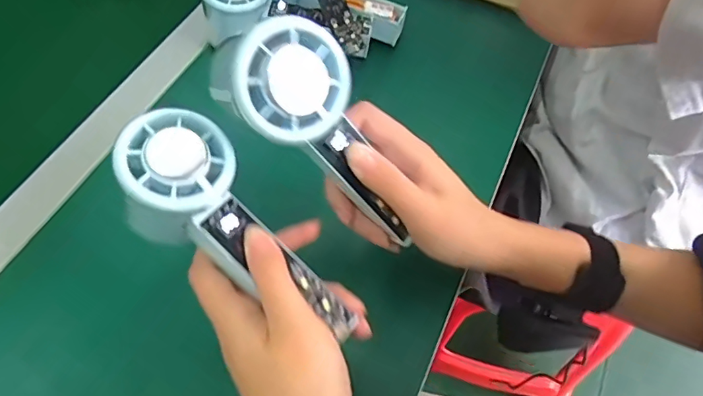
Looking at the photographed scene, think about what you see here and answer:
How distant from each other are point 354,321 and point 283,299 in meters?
0.04

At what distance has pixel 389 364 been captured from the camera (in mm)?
360

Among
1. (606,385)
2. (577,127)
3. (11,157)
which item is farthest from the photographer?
(11,157)

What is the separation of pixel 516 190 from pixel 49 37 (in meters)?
0.95

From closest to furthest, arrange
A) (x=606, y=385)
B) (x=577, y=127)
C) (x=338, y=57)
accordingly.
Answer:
(x=338, y=57), (x=577, y=127), (x=606, y=385)

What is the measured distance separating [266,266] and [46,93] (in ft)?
3.38

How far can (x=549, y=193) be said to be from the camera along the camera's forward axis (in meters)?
0.53

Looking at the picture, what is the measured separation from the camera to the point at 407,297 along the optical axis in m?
0.37

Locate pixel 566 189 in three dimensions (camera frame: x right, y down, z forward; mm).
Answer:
(220, -9, 520)

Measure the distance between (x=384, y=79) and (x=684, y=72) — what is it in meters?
0.28

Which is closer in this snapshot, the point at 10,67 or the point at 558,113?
the point at 558,113

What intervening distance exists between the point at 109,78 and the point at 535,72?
950 millimetres

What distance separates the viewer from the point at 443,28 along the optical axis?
0.48 metres

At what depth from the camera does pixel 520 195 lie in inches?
20.91

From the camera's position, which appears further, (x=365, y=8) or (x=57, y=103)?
(x=57, y=103)

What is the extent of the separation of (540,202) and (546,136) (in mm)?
74

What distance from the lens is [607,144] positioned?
49.4cm

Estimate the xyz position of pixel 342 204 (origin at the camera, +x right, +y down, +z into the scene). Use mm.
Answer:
(-5, 4, 308)

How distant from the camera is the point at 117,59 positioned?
1.09 metres

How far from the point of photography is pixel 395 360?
0.36 m

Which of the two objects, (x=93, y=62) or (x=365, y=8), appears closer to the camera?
(x=365, y=8)

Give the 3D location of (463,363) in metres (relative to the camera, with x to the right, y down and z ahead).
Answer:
(0.197, 0.290, 0.889)

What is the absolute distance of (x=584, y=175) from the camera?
50.9 centimetres
